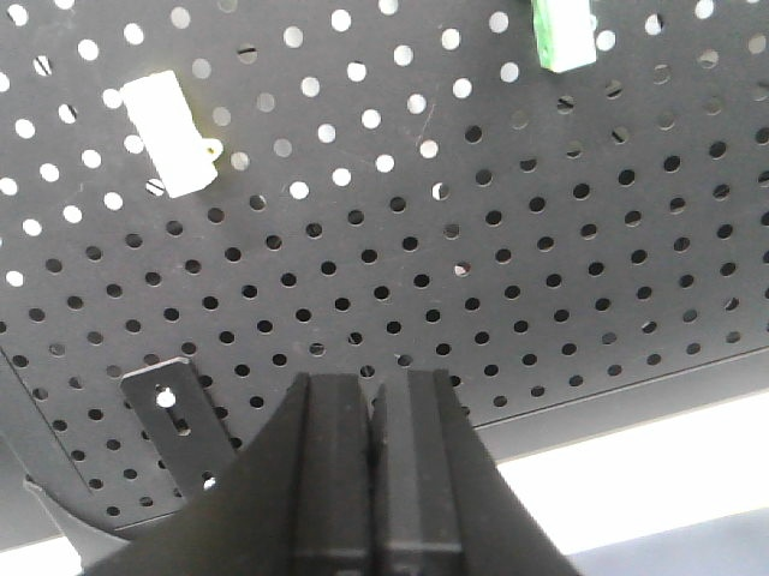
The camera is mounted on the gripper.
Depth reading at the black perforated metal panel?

205 millimeters.

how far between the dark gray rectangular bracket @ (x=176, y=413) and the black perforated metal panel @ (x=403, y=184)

128 millimeters.

